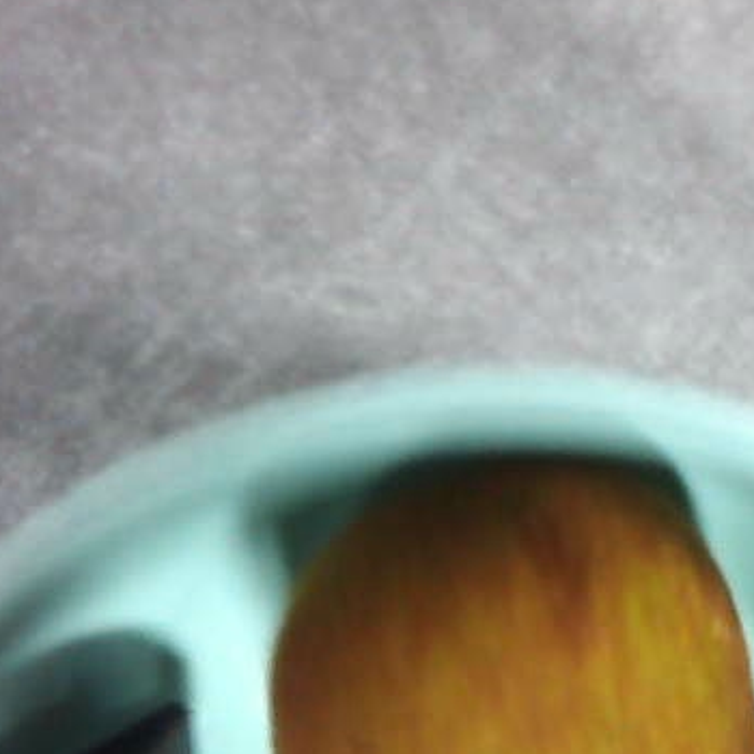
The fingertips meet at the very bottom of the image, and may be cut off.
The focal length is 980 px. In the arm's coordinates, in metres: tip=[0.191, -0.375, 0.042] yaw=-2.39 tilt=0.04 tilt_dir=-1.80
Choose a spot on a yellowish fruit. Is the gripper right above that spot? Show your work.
Yellowish fruit: pixel (522, 731)
Where the gripper would land: (526, 724)
Gap right in the image ≈ -0.002 m
Gap up in the image ≈ 0.018 m
Image right, in the arm's axes = (cos(yaw), sin(yaw)) = (cos(-2.39), sin(-2.39)) = (-0.731, -0.683)
Image up, in the arm's axes = (-sin(yaw), cos(yaw)) = (0.683, -0.731)
Move = gap right * image right + gap up * image up = -0.002 * (-0.731, -0.683) + 0.018 * (0.683, -0.731) = (0.014, -0.012) m
New position = tip + move = (0.191, -0.375) + (0.014, -0.012) = (0.205, -0.387) m
Length of the move = sqrt(0.014^2 + (-0.012)^2) = 0.018 m
Lined up (within 0.02 m)? 0.018 < 0.02, so yes
